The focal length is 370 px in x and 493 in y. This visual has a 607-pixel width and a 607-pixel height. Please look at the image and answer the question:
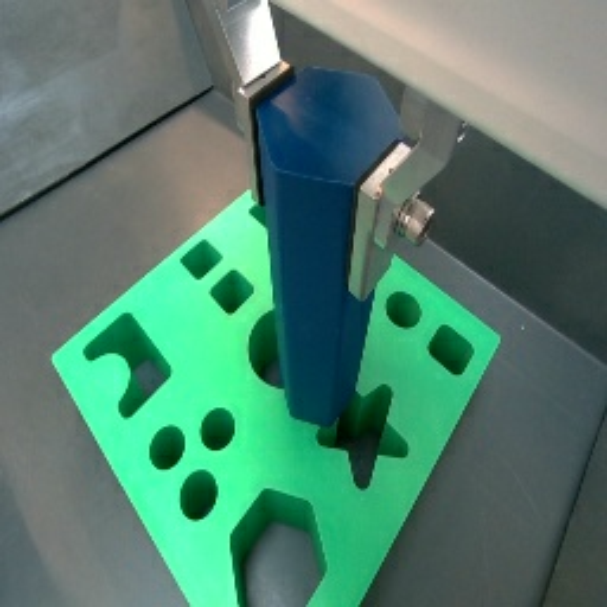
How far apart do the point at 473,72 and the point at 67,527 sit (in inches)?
12.05

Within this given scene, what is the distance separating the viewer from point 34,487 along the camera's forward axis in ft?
0.88

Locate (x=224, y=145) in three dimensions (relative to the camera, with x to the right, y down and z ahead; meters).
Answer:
(-0.093, -0.152, 0.473)

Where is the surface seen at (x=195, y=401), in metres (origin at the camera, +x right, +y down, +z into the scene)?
(-0.067, 0.049, 0.246)

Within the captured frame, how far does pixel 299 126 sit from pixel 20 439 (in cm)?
29.7

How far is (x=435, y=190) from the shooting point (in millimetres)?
361

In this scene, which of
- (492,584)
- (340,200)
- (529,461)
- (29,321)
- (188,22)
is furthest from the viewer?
(188,22)

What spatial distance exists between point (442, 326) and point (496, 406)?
75mm

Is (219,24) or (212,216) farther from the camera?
(212,216)

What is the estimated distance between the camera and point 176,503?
0.21 m

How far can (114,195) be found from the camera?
426 mm

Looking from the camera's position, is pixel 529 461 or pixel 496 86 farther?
pixel 529 461

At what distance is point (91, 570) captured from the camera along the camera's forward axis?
9.51 inches

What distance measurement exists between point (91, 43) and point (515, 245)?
513 mm

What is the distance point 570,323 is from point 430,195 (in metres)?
0.15

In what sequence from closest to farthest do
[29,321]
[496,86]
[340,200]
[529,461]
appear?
1. [496,86]
2. [340,200]
3. [529,461]
4. [29,321]

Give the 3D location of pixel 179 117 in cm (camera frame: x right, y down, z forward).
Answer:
(-16.2, -19.2, 50.6)

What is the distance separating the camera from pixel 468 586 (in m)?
0.24

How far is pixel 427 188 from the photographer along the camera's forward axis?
0.36 meters

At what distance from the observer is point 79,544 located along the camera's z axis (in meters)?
0.25

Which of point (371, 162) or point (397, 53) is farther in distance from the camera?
point (371, 162)

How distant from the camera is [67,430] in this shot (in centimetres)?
28.8

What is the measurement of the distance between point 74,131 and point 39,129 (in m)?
0.04
